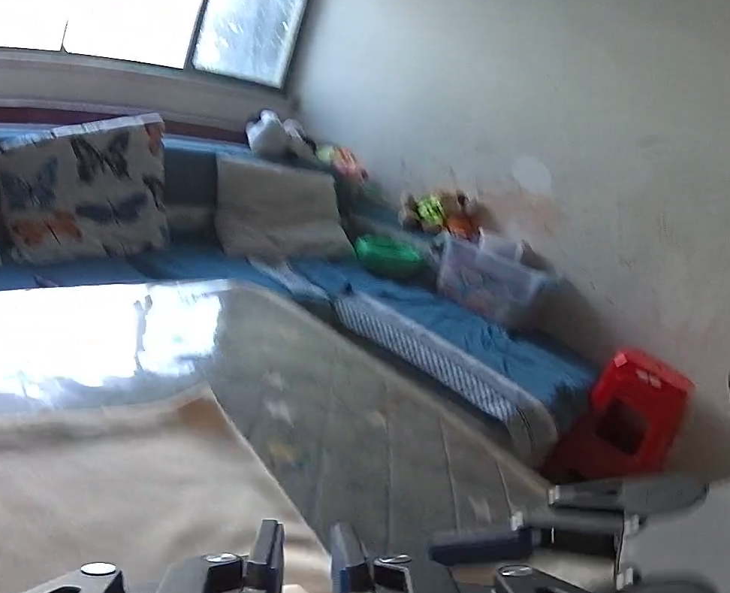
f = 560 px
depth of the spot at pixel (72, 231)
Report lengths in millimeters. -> 1600mm
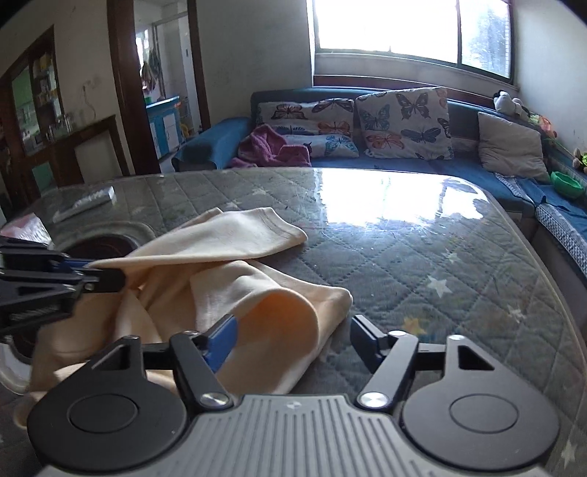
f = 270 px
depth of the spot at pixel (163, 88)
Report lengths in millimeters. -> 2996mm
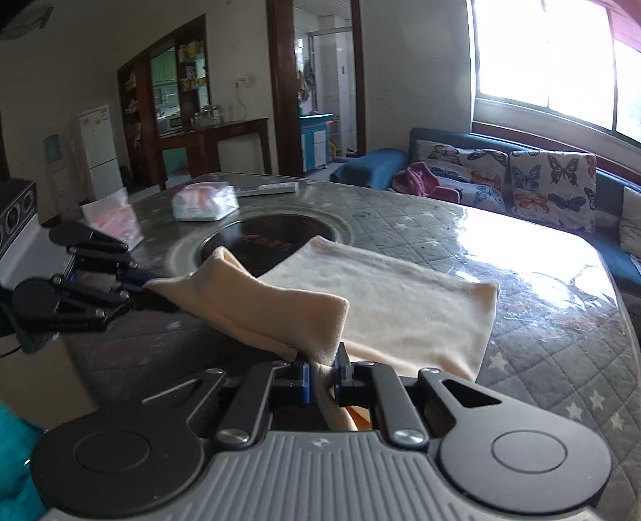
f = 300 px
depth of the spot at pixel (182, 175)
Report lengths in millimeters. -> 3518mm
